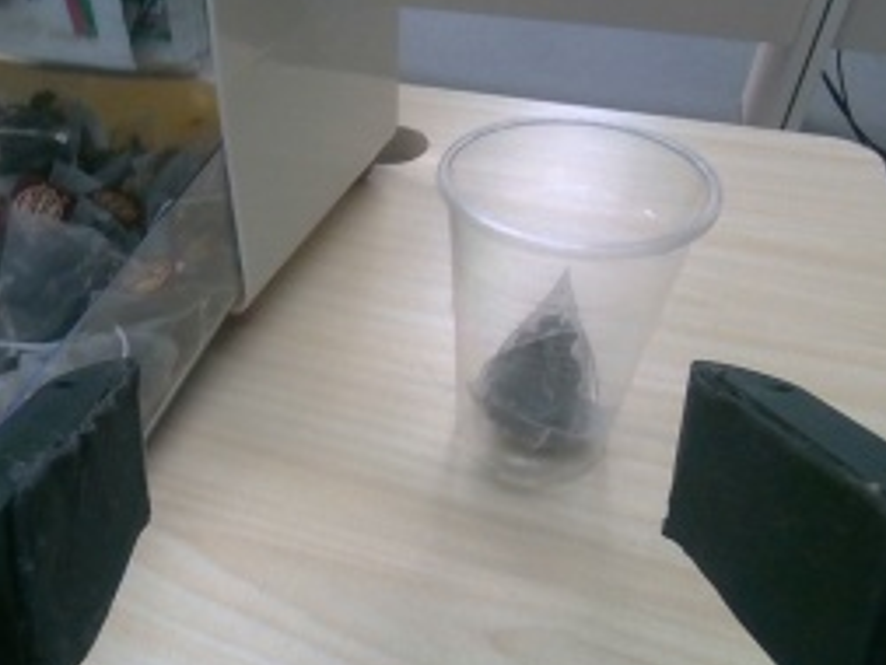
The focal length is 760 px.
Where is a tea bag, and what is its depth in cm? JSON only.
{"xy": [537, 379], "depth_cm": 20.7}
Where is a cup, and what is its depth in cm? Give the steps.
Position in the image: (583, 201)
Opposite edges: (573, 119), (602, 458)
Size in pixels = sqrt((602 - 573)**2 + (458 - 119)**2) = 340 px
Physical size ~ 10.4 cm
Depth = focal length * physical size / size in pixels = 760 * 10.4 / 340 = 23.2 cm
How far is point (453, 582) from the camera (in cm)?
21.5
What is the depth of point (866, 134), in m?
1.740
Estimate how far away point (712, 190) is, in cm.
18.7
